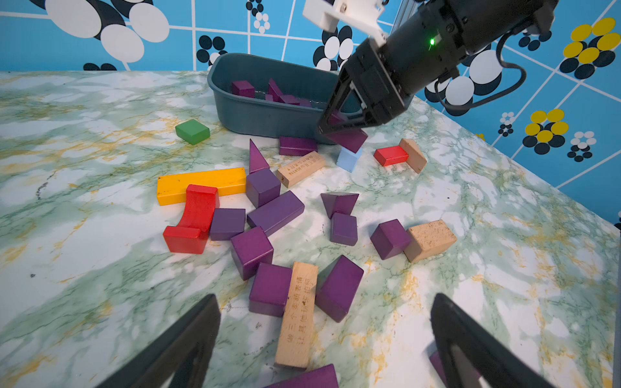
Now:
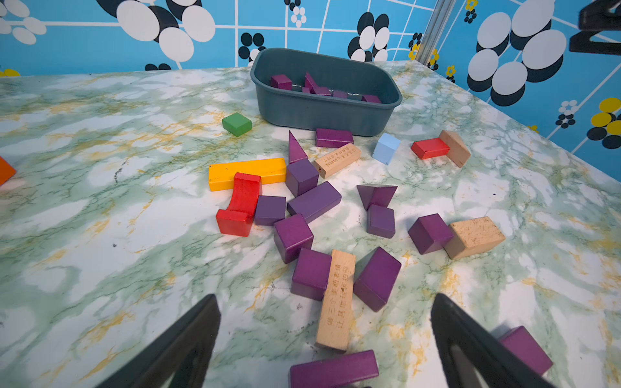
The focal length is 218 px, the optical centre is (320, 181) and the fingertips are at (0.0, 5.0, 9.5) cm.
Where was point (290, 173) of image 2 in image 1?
[250, 183]
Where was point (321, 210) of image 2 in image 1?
[284, 221]
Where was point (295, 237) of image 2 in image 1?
[253, 252]
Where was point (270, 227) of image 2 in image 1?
[227, 242]
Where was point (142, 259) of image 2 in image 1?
[70, 289]
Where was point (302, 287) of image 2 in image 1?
[261, 304]
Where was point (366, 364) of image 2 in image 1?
[326, 380]
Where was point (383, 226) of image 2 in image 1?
[346, 234]
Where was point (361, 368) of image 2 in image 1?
[320, 384]
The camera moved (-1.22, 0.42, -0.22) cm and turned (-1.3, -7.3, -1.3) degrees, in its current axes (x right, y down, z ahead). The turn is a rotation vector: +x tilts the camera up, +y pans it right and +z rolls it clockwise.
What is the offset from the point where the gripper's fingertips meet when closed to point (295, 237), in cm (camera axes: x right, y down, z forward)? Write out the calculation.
Same point in image 1: (253, 252)
Lens distortion: small
Without the rotation = (253, 252) rotated by (1.3, 7.3, 1.3) degrees = (281, 243)
Shift in x = 281 - 295 = -14 px
Pixels from centre = 281 - 320 = -39 px
Depth = (focal length * move right - pixels from centre * move ahead) / shift = (218 * (-1.22) - (-39) * (-0.22)) / (-14) = (-265.96 - 8.58) / (-14) = -274.54 / (-14) = 19.6 cm
Right of the camera ~ -2.3 cm
Down from the camera ~ 4.7 cm
From the fingertips = (right, down, depth) - fingertips = (-2.3, 4.7, 19.6) - (0.0, 5.0, 9.5) = (-2.3, -0.3, 10.1) cm
Between the fingers? no
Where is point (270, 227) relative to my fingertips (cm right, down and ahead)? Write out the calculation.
Same point in image 1: (227, 242)
Lens distortion: small
Without the rotation = (227, 242) rotated by (1.3, 7.3, 1.3) degrees = (258, 232)
Shift in x = 258 - 270 = -12 px
Pixels from centre = 258 - 320 = -62 px
Depth = (focal length * move right - pixels from centre * move ahead) / shift = (218 * (-1.22) - (-62) * (-0.22)) / (-12) = (-265.96 - 13.64) / (-12) = -279.6 / (-12) = 23.3 cm
Right of the camera ~ -5.4 cm
Down from the camera ~ 4.5 cm
From the fingertips = (right, down, depth) - fingertips = (-5.4, 4.5, 23.3) - (0.0, 5.0, 9.5) = (-5.4, -0.5, 13.8) cm
Between the fingers? no
